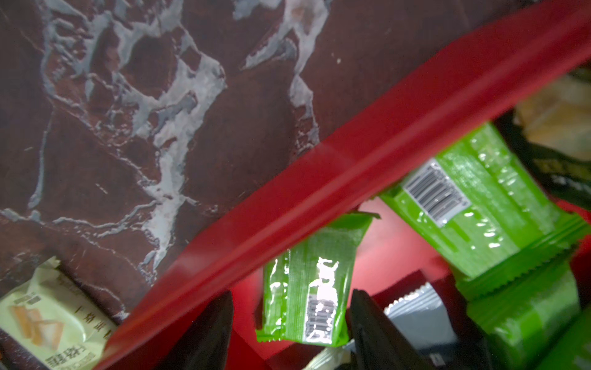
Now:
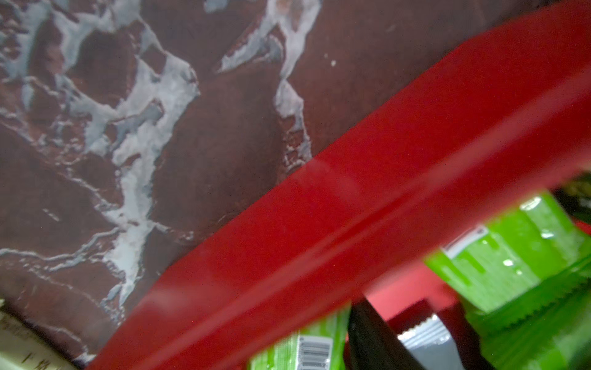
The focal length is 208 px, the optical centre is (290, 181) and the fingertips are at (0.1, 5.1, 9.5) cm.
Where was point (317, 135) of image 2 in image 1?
[324, 122]
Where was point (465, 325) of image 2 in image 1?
[455, 293]
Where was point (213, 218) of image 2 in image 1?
[235, 194]
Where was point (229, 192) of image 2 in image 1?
[249, 171]
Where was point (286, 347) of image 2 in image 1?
[296, 303]
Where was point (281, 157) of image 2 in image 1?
[293, 141]
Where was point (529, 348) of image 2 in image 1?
[508, 308]
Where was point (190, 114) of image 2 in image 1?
[218, 104]
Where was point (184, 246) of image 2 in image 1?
[209, 218]
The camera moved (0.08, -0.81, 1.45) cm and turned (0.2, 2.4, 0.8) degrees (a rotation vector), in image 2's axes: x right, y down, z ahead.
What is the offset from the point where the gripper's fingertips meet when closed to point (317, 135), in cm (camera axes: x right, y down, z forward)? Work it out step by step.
Match in image 1: (324, 122)
Lens distortion: small, but non-square pixels can throw off triangulation
Depth by eye ≈ 7.9 cm
Right of the camera = (x − centre x) × depth ÷ focal length = (317 − 290) × 7.9 ÷ 208 = 1.0 cm
Down from the camera = (y − centre y) × depth ÷ focal length = (135 − 181) × 7.9 ÷ 208 = -1.7 cm
Offset = (right, down, depth) − fingertips = (1.0, -1.7, 7.9) − (0.1, 5.1, 9.5) = (0.9, -6.8, -1.6) cm
Is that point where the fingertips would close? no
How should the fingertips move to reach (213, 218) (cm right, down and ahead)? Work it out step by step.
Match in image 1: (235, 194)
Lens distortion: small
With the camera's turn undone = (235, 194) rotated by (-0.2, -2.4, -0.8) degrees = (226, 196)
Disparity in y = 196 − 218 = -22 px
Pixels from centre = 196 − 181 = 15 px
Depth = (focal length × move down − pixels from centre × move ahead) ÷ disparity = (208 × (-0.81) − 15 × 1.45) ÷ (-22) = (-168.48 − 21.75) ÷ (-22) = -190.23 ÷ (-22) = 8.6 cm
Right of the camera = (x − centre x) × depth ÷ focal length = (213 − 290) × 8.6 ÷ 208 = -3.2 cm
Down from the camera = (y − centre y) × depth ÷ focal length = (218 − 181) × 8.6 ÷ 208 = 1.5 cm
Offset = (right, down, depth) − fingertips = (-3.2, 1.5, 8.6) − (0.1, 5.1, 9.5) = (-3.3, -3.6, -0.9) cm
Is that point where the fingertips would close? no
